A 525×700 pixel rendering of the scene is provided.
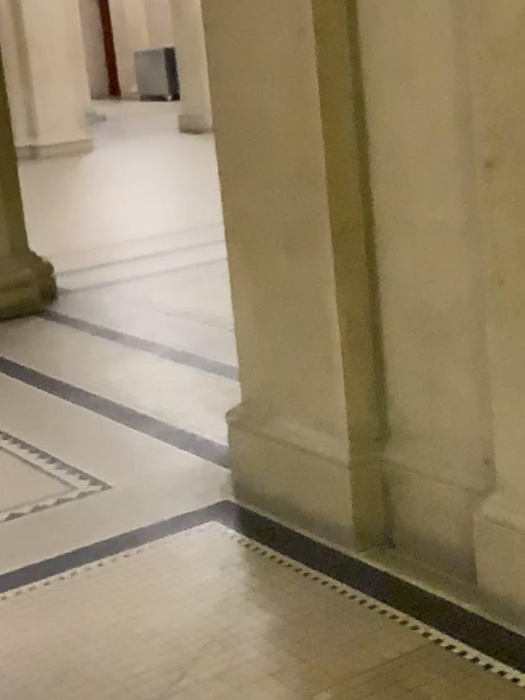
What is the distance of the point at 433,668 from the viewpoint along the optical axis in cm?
291

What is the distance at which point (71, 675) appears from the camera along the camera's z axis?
119 inches

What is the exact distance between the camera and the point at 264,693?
2.87m

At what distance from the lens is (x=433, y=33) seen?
120 inches

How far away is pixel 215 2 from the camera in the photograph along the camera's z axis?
3.59 m

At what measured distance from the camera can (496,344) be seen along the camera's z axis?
9.92ft

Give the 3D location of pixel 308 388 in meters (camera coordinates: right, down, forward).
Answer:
(0.13, 0.10, 3.66)

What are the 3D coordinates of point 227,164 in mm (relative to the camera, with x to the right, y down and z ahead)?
(-98, -522, 3706)

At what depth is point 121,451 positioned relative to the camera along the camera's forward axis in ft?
15.0

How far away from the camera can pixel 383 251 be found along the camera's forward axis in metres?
3.45

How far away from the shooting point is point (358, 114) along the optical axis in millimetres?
3386
